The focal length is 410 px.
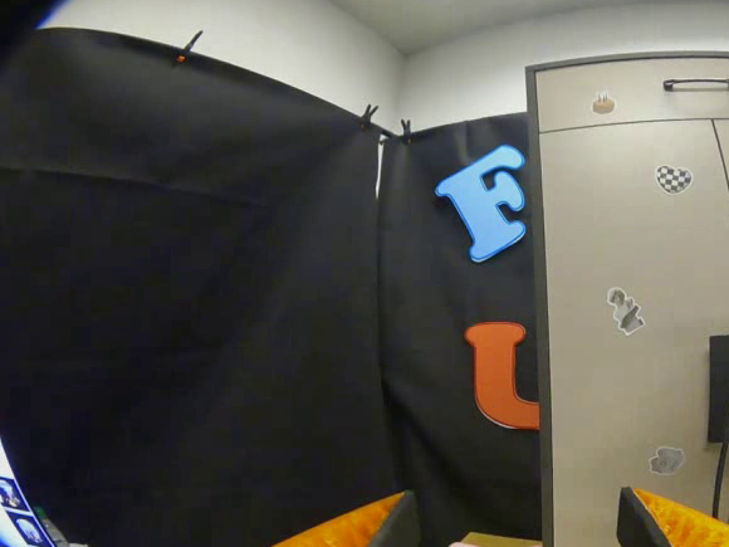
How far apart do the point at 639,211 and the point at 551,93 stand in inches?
10.26

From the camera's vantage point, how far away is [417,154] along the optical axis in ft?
3.92

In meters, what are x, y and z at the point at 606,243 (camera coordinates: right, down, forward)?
(0.290, -0.050, 0.426)

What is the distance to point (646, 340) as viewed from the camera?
0.38 m

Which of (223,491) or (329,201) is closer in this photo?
(223,491)

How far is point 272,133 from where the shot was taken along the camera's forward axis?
94.8 cm

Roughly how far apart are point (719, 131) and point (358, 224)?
886 millimetres

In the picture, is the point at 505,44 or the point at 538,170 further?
the point at 505,44

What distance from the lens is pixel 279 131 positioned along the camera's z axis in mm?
965

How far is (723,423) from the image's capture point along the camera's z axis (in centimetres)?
28.2

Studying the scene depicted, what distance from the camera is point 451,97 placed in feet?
5.29

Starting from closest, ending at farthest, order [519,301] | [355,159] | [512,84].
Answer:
[519,301] < [355,159] < [512,84]

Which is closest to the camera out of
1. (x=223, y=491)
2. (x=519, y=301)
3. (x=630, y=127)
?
(x=630, y=127)

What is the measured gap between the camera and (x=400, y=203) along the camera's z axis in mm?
1155

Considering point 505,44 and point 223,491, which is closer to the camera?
point 223,491

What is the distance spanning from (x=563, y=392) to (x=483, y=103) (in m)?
1.47

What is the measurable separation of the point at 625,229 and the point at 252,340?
2.482 feet

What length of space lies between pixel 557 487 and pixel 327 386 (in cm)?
62.8

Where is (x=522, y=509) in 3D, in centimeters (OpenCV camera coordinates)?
(35.4, 69.4, 81.2)

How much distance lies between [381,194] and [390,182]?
0.05 meters

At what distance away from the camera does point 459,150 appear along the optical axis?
1.11 m

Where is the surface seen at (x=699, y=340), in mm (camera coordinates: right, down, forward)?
(377, 81, 336)

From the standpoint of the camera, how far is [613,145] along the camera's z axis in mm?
441
